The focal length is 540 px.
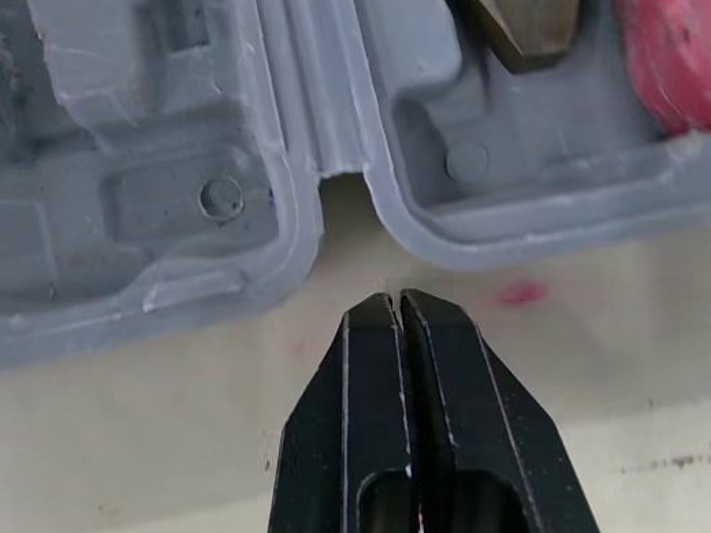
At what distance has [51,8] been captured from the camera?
3.55 inches

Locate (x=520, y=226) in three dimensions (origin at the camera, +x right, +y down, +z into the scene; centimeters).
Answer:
(2.6, -0.6, 8.3)

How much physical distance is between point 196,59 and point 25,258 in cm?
4.5

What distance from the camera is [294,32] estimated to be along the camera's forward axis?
86 millimetres

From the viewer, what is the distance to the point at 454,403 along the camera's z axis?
66 millimetres

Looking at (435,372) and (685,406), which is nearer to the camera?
(435,372)

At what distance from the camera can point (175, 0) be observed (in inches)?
3.55

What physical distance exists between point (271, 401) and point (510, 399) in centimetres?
4.6

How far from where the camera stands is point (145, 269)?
0.09 meters

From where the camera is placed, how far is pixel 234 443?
9.6 centimetres

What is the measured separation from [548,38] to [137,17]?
0.07 metres

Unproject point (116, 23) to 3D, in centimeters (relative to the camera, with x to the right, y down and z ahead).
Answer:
(-4.1, -4.1, 9.0)

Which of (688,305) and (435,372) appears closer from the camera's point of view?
(435,372)

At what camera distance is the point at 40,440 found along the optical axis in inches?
3.76

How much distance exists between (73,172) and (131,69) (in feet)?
0.07

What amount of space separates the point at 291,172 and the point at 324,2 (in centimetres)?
2.8

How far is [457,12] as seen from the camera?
97 mm

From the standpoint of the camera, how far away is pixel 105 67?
0.09 meters

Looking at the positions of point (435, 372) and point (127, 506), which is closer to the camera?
point (435, 372)

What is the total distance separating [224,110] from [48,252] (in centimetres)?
3.9

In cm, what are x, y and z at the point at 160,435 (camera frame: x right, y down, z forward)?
(-3.6, 3.1, 9.6)
